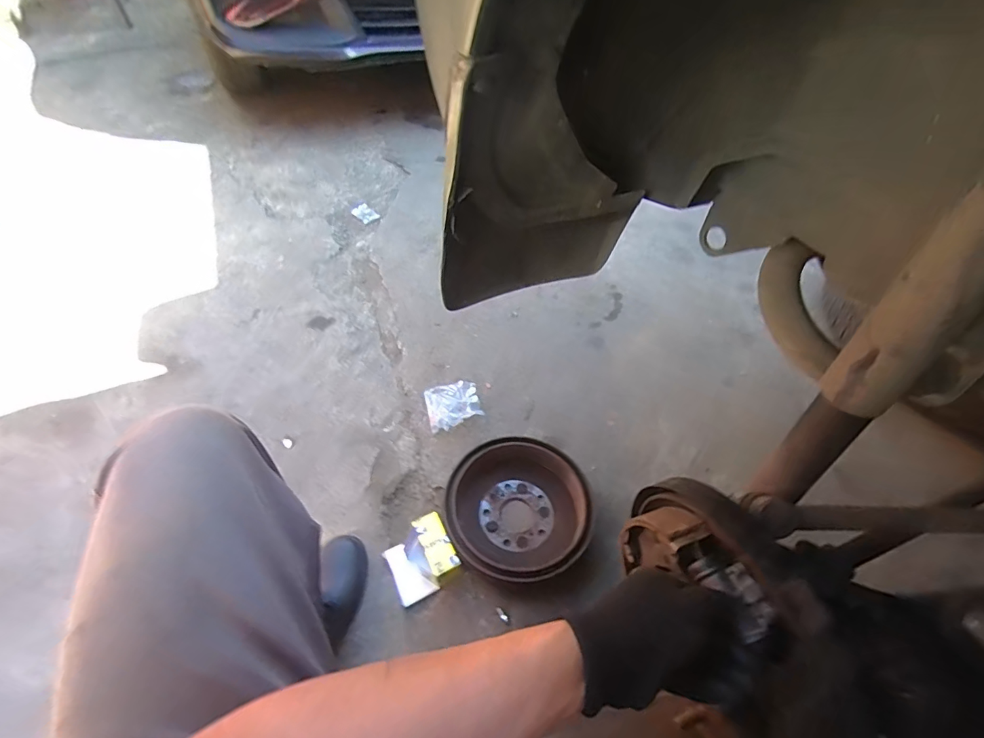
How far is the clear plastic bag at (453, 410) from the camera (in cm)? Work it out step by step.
Opposite edges: (427, 413), (479, 398)
Physical span ≈ 11.9 cm
Apparent span = √((479 - 427)² + (413 - 398)²) = 54 px
Focal length ≈ 460 px
Depth = focal length · physical span / apparent span = 460 · 11.9 / 54 = 101.4 cm
